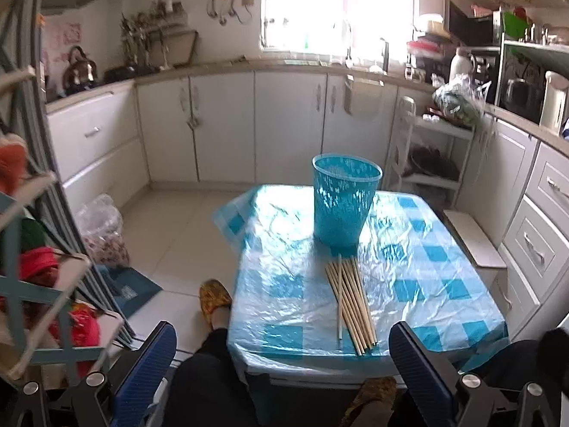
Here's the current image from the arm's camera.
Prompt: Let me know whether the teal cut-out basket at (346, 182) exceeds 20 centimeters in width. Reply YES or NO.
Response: NO

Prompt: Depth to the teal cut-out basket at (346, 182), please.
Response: The teal cut-out basket at (346, 182) appears at a camera distance of 44.4 centimeters.

